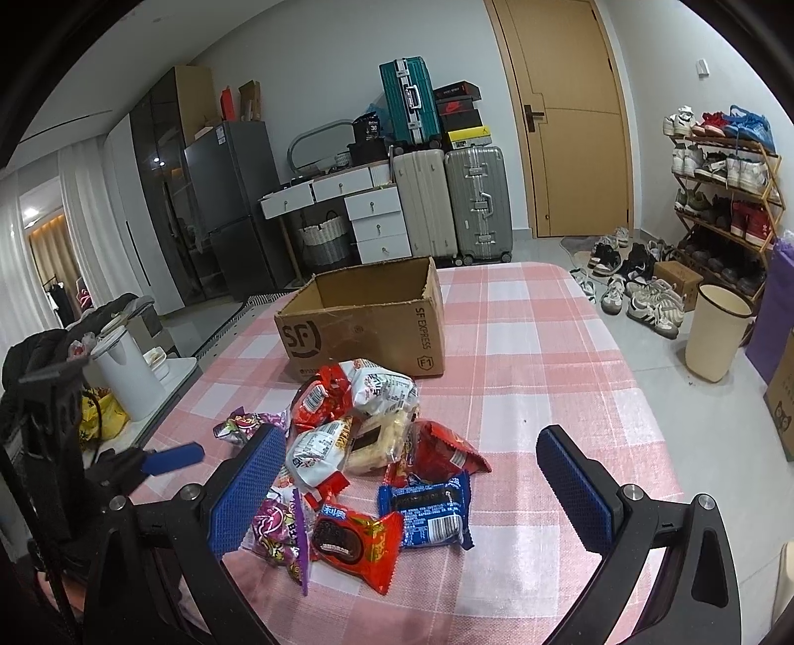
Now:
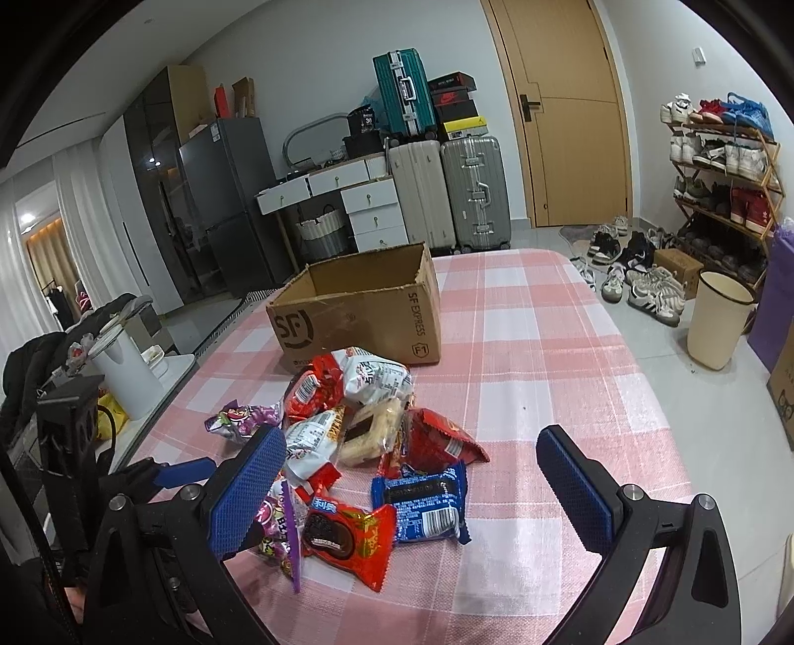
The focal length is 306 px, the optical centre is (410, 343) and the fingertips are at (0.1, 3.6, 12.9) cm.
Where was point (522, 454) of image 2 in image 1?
[522, 465]
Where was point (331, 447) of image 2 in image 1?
[339, 456]
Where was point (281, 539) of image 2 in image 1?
[290, 544]
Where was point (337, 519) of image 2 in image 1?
[346, 525]
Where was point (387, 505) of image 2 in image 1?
[395, 512]
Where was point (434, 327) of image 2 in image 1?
[440, 340]
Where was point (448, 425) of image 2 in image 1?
[453, 437]
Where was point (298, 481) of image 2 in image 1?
[307, 488]
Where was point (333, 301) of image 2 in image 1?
[342, 314]
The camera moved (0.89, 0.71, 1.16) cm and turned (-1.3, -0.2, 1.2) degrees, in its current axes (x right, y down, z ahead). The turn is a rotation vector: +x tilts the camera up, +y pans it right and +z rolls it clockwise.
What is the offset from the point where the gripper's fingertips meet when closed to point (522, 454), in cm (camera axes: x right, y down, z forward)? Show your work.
Same point in image 1: (522, 465)
Lens distortion: too large to triangulate
Depth ≈ 26.0 cm
Right of the camera ≈ 10.5 cm
Down from the camera ≈ 10.4 cm
From the fingertips = (right, down, depth) − fingertips = (10.5, 10.4, 26.0) − (0.1, 3.6, 12.9) = (10.4, 6.8, 13.1) cm
Would the fingertips close on that exact spot? no
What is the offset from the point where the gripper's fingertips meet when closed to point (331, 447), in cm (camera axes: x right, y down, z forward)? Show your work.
Same point in image 1: (339, 456)
Lens distortion: too large to triangulate
Depth ≈ 26.9 cm
Right of the camera ≈ -7.4 cm
Down from the camera ≈ 9.8 cm
From the fingertips = (right, down, depth) − fingertips = (-7.4, 9.8, 26.9) − (0.1, 3.6, 12.9) = (-7.5, 6.2, 14.0) cm
Would the fingertips close on that exact spot? no
